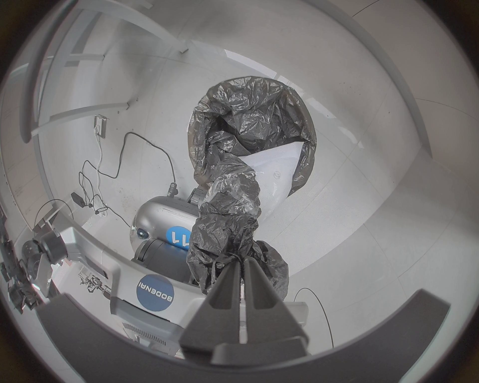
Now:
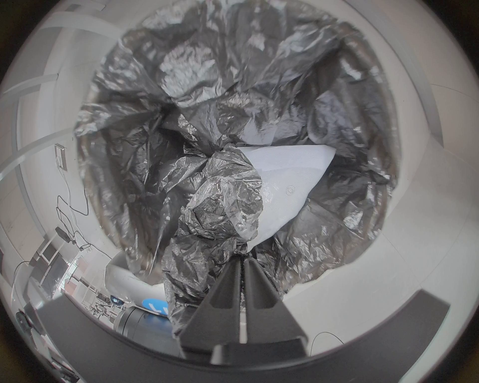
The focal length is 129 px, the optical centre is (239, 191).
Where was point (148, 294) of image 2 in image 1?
[174, 223]
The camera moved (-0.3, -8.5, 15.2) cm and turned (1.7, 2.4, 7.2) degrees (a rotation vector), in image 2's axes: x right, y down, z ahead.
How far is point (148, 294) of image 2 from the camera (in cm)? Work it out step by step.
In image 1: (174, 223)
Lens distortion: too large to triangulate
Depth: about 18.7 cm
